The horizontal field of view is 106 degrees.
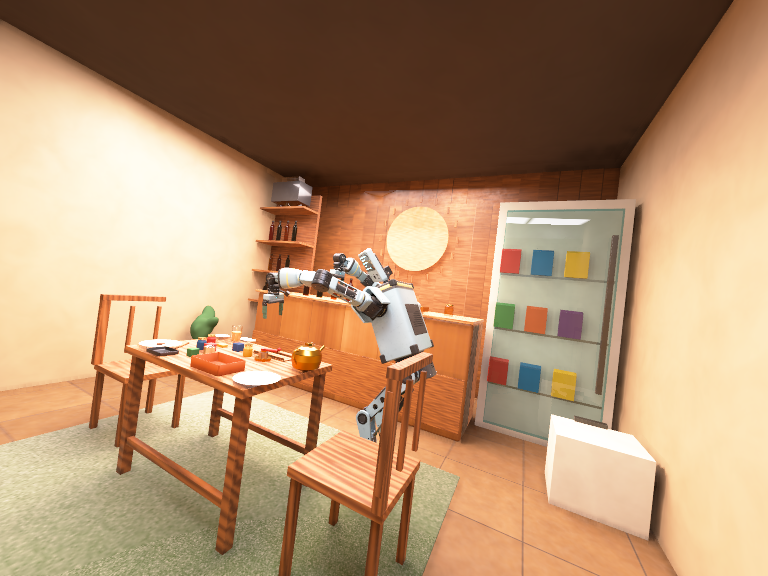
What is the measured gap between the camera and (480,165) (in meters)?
3.665

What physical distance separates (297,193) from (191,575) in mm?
4045

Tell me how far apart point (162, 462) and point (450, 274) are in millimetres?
3483

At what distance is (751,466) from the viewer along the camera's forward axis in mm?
1083

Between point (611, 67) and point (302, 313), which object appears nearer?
point (611, 67)

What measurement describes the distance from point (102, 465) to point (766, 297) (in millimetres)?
3331

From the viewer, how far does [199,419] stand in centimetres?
236.4

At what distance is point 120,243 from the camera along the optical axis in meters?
3.056

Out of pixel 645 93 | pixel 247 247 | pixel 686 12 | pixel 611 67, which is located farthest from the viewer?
pixel 247 247

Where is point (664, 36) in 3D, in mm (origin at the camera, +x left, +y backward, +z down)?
(-1706, -1757, -1529)

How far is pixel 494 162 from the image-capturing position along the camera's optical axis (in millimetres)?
3545

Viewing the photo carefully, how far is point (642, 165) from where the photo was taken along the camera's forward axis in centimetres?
260.4

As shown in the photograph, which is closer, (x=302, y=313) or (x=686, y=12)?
(x=686, y=12)

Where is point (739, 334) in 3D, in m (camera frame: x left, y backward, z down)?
(-1.498, -1.217, 0.196)

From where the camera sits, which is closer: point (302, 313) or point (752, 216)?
point (752, 216)

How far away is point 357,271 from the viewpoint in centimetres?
207.8

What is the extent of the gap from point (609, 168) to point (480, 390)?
116.22 inches

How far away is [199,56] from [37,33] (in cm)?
131.2

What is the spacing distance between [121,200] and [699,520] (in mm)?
4950

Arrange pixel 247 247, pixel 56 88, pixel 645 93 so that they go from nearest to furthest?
pixel 645 93
pixel 56 88
pixel 247 247

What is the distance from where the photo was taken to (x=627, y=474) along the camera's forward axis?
171.4 centimetres

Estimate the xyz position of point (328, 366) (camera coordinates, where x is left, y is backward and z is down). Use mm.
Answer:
(339, -1764, 479)

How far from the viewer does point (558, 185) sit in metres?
3.561
